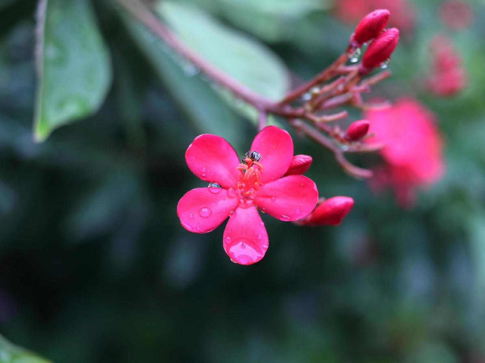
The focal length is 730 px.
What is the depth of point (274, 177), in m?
0.128
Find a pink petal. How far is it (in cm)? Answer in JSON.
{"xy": [287, 197], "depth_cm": 12.6}
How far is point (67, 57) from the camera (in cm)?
15.8
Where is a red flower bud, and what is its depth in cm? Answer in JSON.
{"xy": [330, 212], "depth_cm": 13.1}
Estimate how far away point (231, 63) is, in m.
0.175
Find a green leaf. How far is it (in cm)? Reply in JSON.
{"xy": [227, 49], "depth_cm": 17.9}
